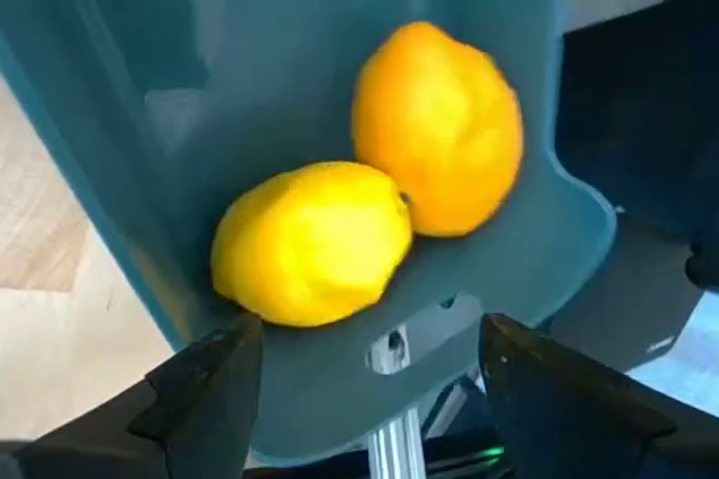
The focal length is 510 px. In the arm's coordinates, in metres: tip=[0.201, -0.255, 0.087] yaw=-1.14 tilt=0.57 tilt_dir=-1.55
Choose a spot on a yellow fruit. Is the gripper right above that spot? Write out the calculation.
Yellow fruit: pixel (315, 230)
Spot straight below the gripper: (272, 231)
Error right in the image ≈ 0.010 m
Error up in the image ≈ 0.000 m
Image right, in the arm's axes = (cos(yaw), sin(yaw)) = (cos(-1.14), sin(-1.14)) = (0.418, -0.909)
Image up, in the arm's axes = (-sin(yaw), cos(yaw)) = (0.909, 0.418)
Move = error right * image right + error up * image up = 0.010 * (0.418, -0.909) + 0.000 * (0.909, 0.418) = (0.004, -0.009) m
New position = tip + move = (0.201, -0.255) + (0.004, -0.009) = (0.205, -0.264) m
Distance to move = sqrt(0.004^2 + (-0.009)^2) = 0.010 m
Lined up (within 0.02 m)? 0.010 < 0.02, so yes
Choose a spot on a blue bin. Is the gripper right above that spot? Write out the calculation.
Blue bin: pixel (180, 64)
Spot straight below the gripper: (272, 231)
Error right in the image ≈ -0.009 m
Error up in the image ≈ 0.040 m
Image right, in the arm's axes = (cos(yaw), sin(yaw)) = (cos(-1.14), sin(-1.14)) = (0.418, -0.909)
Image up, in the arm's axes = (-sin(yaw), cos(yaw)) = (0.909, 0.418)
Move = error right * image right + error up * image up = -0.009 * (0.418, -0.909) + 0.040 * (0.909, 0.418) = (0.033, 0.025) m
New position = tip + move = (0.201, -0.255) + (0.033, 0.025) = (0.234, -0.230) m
Distance to move = sqrt(0.033^2 + 0.025^2) = 0.041 m
Lined up (within 0.02 m)? 0.041 >= 0.02, so no
